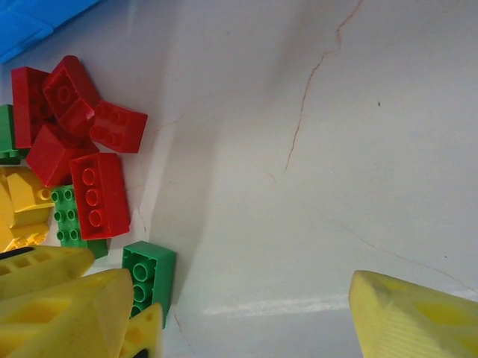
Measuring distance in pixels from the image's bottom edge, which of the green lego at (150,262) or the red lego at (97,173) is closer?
the green lego
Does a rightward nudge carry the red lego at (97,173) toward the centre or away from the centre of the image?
toward the centre
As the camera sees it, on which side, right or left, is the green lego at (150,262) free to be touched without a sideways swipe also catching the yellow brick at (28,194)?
right
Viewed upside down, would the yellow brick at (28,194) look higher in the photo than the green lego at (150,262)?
no
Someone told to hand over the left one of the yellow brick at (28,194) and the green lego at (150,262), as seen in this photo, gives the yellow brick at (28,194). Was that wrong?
no
